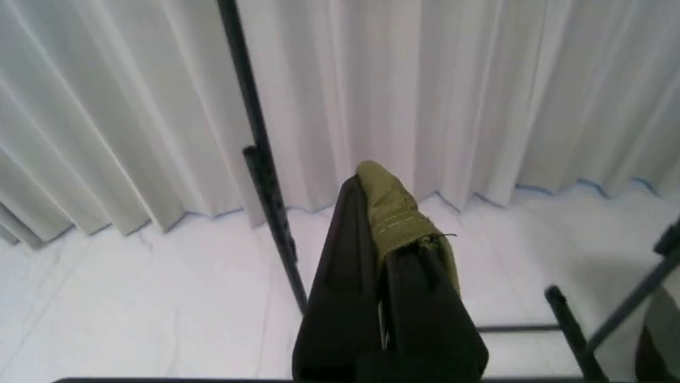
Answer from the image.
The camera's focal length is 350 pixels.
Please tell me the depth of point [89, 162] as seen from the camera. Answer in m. 1.22
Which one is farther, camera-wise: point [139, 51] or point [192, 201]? point [192, 201]
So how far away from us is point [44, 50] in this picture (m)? 0.96
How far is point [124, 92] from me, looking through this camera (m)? 1.11
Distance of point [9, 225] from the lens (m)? 1.34
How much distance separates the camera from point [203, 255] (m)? 1.32
